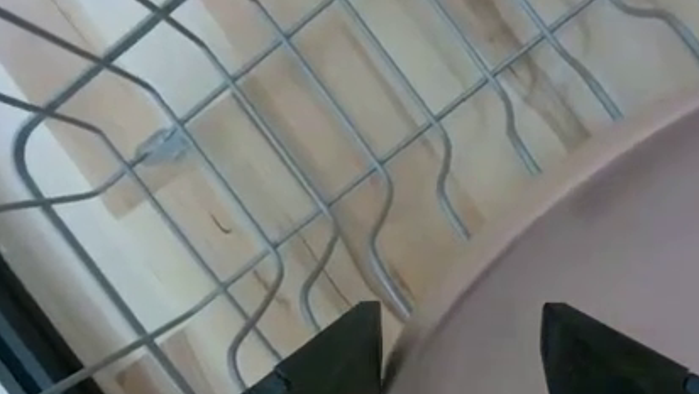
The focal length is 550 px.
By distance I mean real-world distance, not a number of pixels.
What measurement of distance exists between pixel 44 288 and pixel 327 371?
23.0 cm

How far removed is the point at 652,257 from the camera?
0.436ft

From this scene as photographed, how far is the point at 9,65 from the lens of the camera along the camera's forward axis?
26.1cm

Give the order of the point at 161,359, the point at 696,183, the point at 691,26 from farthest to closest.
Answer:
the point at 161,359
the point at 691,26
the point at 696,183

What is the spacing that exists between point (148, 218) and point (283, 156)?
67mm

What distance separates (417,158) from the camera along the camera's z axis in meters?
0.231

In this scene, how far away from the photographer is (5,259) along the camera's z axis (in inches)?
10.35

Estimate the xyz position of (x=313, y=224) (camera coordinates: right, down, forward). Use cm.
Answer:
(-1.4, 1.2, 23.8)

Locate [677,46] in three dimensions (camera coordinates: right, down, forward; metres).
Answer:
(0.134, -0.062, 0.212)

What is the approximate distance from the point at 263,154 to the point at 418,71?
0.245ft

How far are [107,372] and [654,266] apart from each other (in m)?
0.231

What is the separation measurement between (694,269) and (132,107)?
0.226 metres

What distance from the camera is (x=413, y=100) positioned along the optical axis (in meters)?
0.230

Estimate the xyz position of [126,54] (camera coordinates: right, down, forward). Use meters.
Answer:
(-0.095, -0.061, 0.252)

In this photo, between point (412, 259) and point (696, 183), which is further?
point (412, 259)

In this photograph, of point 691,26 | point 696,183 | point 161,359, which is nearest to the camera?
point 696,183

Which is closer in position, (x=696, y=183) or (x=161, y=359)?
(x=696, y=183)

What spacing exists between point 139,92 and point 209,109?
0.032m

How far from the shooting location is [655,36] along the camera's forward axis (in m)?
0.213

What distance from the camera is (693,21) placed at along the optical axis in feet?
0.691

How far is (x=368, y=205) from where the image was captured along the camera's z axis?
23.4 centimetres

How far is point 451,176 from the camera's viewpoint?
0.229m

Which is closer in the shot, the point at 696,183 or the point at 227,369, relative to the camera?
the point at 696,183
